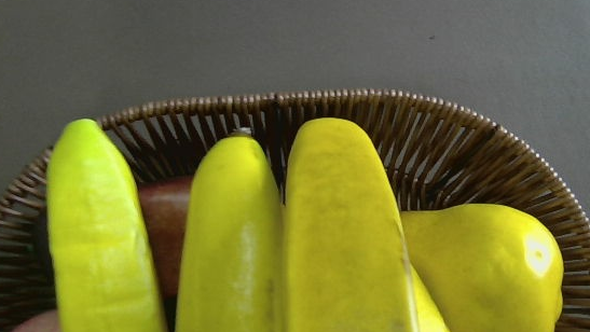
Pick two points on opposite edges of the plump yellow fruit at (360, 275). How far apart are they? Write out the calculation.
Real size ≈ 3.2 cm
Edge pixels: (286, 275), (409, 275)
Size in the image = 409 - 286 = 123 px
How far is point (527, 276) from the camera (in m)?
0.205
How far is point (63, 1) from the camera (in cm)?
28.6
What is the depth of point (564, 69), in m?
0.286
